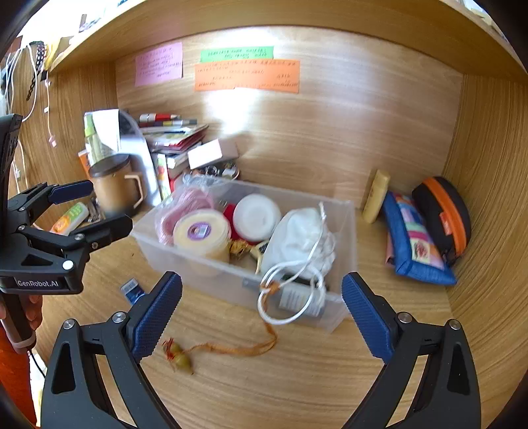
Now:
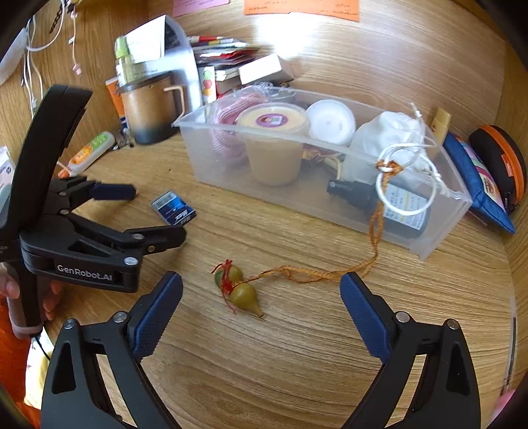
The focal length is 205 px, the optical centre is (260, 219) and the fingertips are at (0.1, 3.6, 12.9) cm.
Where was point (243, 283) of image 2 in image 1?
[180, 353]
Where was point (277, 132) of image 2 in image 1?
[201, 246]
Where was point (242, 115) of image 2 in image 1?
[178, 224]
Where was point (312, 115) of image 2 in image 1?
[240, 212]
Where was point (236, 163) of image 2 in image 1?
[181, 256]
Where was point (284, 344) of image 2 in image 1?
[208, 391]
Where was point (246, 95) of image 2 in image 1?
[187, 194]
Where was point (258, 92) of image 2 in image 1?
[198, 188]
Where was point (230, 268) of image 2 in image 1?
[171, 344]
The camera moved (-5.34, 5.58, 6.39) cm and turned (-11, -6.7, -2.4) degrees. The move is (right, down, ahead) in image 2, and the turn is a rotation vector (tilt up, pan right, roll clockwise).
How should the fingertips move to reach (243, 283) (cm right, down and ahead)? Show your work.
Same point in image 1: (180, 353)
Lens distortion: too large to triangulate
Depth ≈ 12.6 cm
Right of the camera = (x - centre x) × depth / focal length = (243 - 260) × 12.6 / 205 = -1.0 cm
Down from the camera = (y - centre y) × depth / focal length = (283 - 219) × 12.6 / 205 = 3.9 cm
From the fingertips = (right, down, depth) - fingertips = (-1.0, 3.9, 12.6) - (0.1, 3.6, 12.9) = (-1.1, 0.3, -0.3) cm
Between the fingers? yes
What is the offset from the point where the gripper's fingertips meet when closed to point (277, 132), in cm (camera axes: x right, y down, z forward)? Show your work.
Same point in image 1: (201, 246)
Lens distortion: too large to triangulate
Depth ≈ 13.3 cm
Right of the camera ≈ 1.2 cm
Down from the camera ≈ -6.1 cm
From the fingertips = (right, down, depth) - fingertips = (1.2, -6.1, 13.3) - (0.1, 3.6, 12.9) = (1.1, -9.7, 0.4) cm
Between the fingers? no
